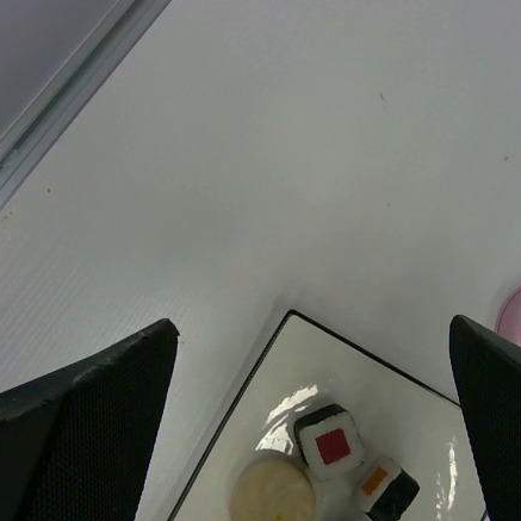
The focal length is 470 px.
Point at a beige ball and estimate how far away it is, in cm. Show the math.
Pixel: (273, 494)
Edges: (233, 494), (314, 514)
Span in the image = √((314 - 233)² + (514 - 494)²) = 83 px
True span ≈ 5.7 cm
Distance from the camera = focal length × true span / span in the image = 470 × 5.7 / 83 = 32.3 cm
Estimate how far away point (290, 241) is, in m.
0.378
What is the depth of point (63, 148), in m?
0.352
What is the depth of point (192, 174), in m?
0.370
